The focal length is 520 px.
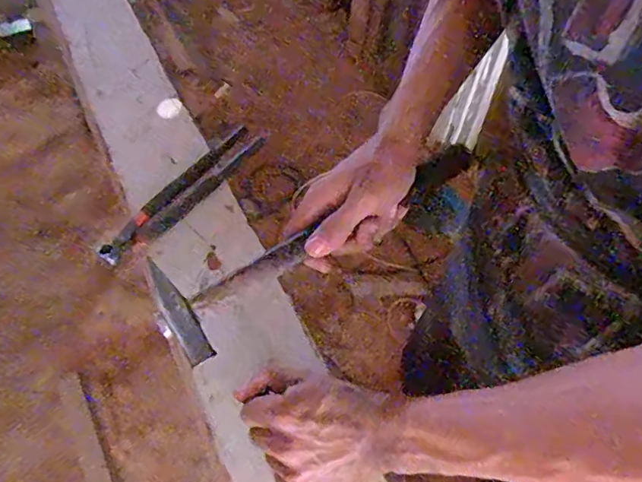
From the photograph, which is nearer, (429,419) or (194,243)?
(429,419)

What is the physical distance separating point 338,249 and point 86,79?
1.322 feet

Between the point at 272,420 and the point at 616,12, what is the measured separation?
315 mm

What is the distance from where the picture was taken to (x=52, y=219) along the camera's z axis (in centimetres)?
60.6

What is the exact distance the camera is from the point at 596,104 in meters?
0.257

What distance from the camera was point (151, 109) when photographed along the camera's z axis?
0.680 metres

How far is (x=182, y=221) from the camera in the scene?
560mm

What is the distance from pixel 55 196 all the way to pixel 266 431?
39.7cm

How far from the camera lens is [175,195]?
57.9 centimetres

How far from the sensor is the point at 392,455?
1.238 ft

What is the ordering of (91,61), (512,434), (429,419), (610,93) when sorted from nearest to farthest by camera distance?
(610,93), (512,434), (429,419), (91,61)

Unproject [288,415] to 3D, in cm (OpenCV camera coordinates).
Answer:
(-2.4, 12.6, 37.7)

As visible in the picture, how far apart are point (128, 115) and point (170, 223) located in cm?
19.0

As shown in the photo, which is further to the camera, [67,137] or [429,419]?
[67,137]

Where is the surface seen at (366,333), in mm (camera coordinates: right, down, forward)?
(34, 71, 405)

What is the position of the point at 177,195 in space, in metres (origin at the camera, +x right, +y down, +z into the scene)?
(-0.162, -0.051, 0.579)

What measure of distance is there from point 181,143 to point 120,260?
0.232 metres

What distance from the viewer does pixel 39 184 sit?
0.571m

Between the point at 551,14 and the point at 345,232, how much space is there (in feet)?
0.693

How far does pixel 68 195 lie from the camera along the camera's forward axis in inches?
24.10

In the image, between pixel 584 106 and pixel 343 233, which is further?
pixel 343 233

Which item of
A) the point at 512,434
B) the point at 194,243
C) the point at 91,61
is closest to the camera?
the point at 512,434

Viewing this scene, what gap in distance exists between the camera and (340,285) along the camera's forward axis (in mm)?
413
